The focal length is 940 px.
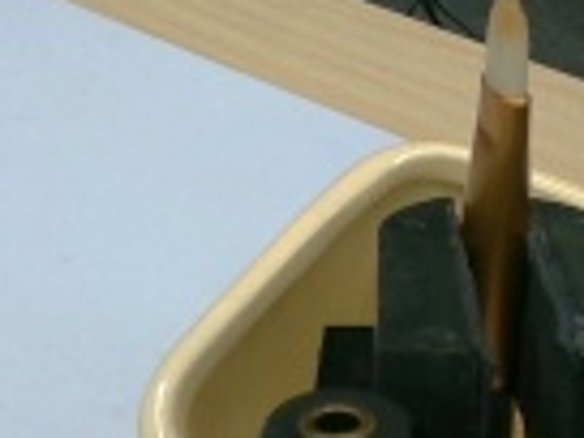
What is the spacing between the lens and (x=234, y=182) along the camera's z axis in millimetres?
325

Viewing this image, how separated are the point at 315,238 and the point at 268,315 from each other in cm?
1.5

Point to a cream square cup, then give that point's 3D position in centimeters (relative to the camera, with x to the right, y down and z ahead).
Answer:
[255, 332], at (-0.5, 1.7, 14.2)

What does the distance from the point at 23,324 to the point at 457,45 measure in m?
0.237

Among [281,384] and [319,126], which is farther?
[319,126]

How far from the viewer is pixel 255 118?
35.2 centimetres

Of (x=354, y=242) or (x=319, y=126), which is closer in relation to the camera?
(x=354, y=242)

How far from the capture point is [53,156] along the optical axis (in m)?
0.338

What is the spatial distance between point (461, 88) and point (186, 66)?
116 mm

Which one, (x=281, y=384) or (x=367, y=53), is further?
(x=367, y=53)

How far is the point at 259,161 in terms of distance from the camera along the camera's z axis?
1.096 feet

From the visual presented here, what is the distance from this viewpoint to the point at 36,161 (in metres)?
0.337

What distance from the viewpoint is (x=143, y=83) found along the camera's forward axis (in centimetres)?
37.0

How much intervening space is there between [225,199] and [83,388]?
8.4 cm

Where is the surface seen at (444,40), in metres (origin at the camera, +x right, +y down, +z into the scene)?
(0.071, -0.082, 0.427)

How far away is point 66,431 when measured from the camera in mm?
255

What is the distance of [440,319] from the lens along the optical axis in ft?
0.262

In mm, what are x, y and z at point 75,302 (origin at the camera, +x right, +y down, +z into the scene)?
(-64, 25, 288)
